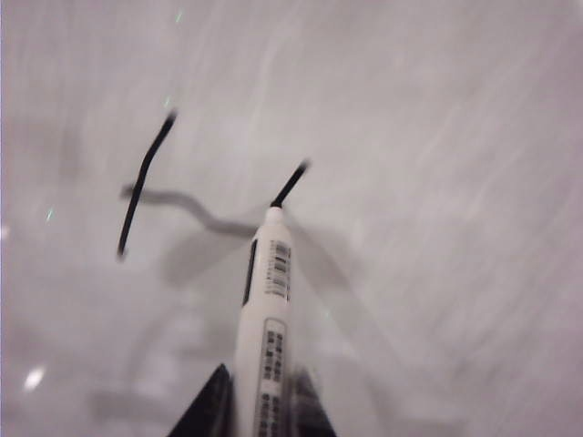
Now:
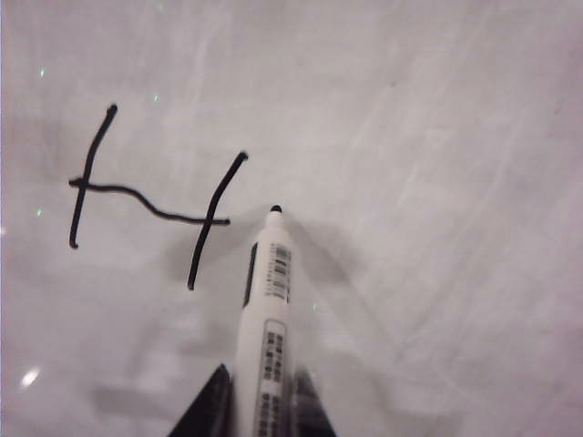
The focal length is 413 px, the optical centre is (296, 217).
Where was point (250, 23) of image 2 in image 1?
[320, 31]
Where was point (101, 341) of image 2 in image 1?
[143, 356]
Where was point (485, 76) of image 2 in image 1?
[566, 88]
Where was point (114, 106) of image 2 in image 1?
[172, 115]
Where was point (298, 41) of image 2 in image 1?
[369, 50]
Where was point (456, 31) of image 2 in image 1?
[538, 42]
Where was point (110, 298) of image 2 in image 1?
[156, 311]
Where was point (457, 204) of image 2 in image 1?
[529, 220]
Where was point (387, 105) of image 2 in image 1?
[460, 116]
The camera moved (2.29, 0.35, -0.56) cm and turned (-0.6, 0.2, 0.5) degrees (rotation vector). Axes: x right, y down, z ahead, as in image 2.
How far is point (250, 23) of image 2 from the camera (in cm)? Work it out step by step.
Match in image 1: (320, 31)
Lens distortion: small
Without the rotation = (320, 31) rotated by (0.6, -0.2, -0.5) degrees = (317, 26)
Shift in x = 317 - 250 = 67 px
Pixels from centre = 317 - 296 = 21 px
Depth = (focal length * move right - pixels from centre * move ahead) / shift = (413 * 2.29 - 21 * (-0.56)) / 67 = (945.77 - (-11.76)) / 67 = 957.53 / 67 = 14.3 cm
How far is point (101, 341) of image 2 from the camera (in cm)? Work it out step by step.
Match in image 1: (143, 356)
Lens distortion: small
Without the rotation = (143, 356) rotated by (0.6, -0.2, -0.5) degrees = (143, 353)
Shift in x = 143 - 101 = 42 px
Pixels from centre = 143 - 296 = -153 px
Depth = (focal length * move right - pixels from centre * move ahead) / shift = (413 * 2.29 - (-153) * (-0.56)) / 42 = (945.77 - 85.68) / 42 = 860.09 / 42 = 20.5 cm
